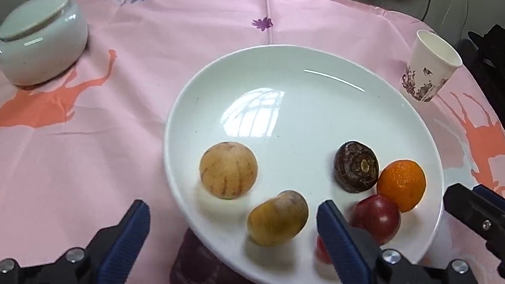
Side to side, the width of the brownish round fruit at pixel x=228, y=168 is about 4.0 cm.
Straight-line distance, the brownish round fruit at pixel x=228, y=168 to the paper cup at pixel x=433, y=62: 26.6 cm.
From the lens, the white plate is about 26.3 cm away.
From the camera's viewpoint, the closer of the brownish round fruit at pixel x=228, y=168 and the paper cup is the brownish round fruit.
